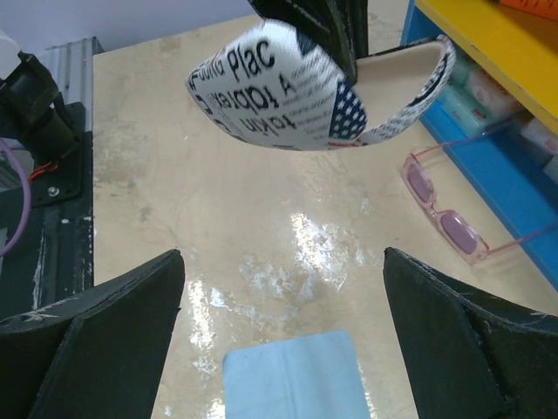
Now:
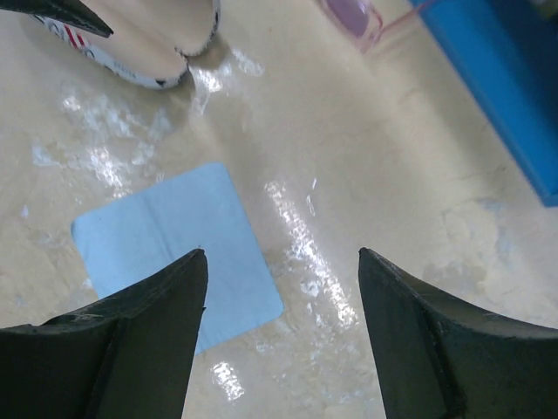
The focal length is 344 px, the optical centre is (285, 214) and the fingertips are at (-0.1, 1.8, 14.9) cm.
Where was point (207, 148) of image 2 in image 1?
[338, 319]
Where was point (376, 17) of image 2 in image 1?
[483, 243]
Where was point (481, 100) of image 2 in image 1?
out of view
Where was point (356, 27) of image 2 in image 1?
[466, 247]
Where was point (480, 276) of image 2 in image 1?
out of view
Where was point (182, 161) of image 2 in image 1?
[316, 325]
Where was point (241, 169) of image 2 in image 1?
[362, 342]
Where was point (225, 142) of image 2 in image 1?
[353, 317]
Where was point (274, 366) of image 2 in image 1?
out of view
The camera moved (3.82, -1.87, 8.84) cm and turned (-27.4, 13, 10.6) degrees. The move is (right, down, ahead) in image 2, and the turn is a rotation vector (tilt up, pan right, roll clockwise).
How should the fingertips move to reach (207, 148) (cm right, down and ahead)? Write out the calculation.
In image 1: (338, 319)
Lens distortion: small
Without the rotation = (338, 319) rotated by (27.4, -13, -10.6) degrees = (261, 147)
Parallax in x = 261 − 207 = 54 px
Pixels from centre = 261 − 285 = -24 px
Depth = (focal length × move right − pixels from centre × move ahead) ÷ parallax = (344 × 3.82 − (-24) × 8.84) ÷ 54 = (1314.08 − (-212.16)) ÷ 54 = 1526.24 ÷ 54 = 28.3 cm
Right of the camera = (x − centre x) × depth ÷ focal length = (207 − 285) × 28.3 ÷ 344 = -6.4 cm
Down from the camera = (y − centre y) × depth ÷ focal length = (148 − 214) × 28.3 ÷ 344 = -5.4 cm
From the fingertips = (right, down, depth) − fingertips = (-6.4, -5.4, 28.3) − (-0.1, 1.8, 14.9) = (-6.3, -7.2, 13.4) cm
Between the fingers? no
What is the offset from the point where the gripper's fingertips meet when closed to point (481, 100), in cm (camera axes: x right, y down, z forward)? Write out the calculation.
In image 1: out of view, so can't triangulate
Estimated depth ≈ 30.4 cm
Right of the camera ≈ 17.5 cm
Down from the camera ≈ -10.2 cm
From the fingertips = (right, down, depth) − fingertips = (17.5, -10.2, 30.4) − (-0.1, 1.8, 14.9) = (17.6, -12.0, 15.5) cm
Between the fingers? no
